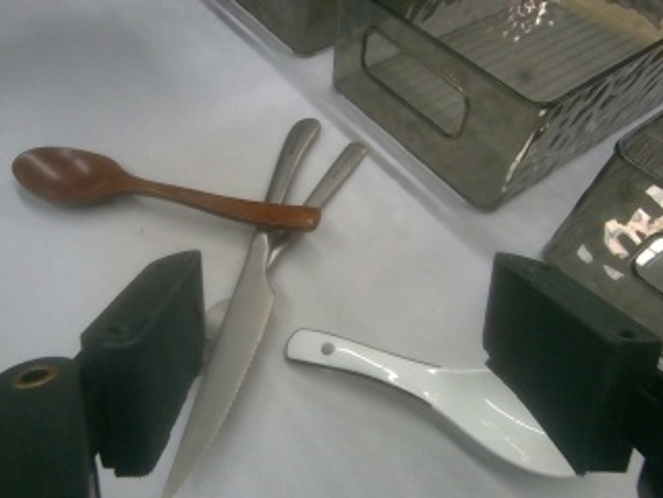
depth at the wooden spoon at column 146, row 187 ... 24 centimeters.
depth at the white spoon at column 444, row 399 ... 19 centimeters.
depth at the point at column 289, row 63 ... 34 centimeters.
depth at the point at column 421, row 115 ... 26 centimeters.
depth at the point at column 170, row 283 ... 8 centimeters.
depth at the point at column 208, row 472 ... 18 centimeters.
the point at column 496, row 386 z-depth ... 20 centimeters.
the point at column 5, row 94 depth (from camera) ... 31 centimeters.
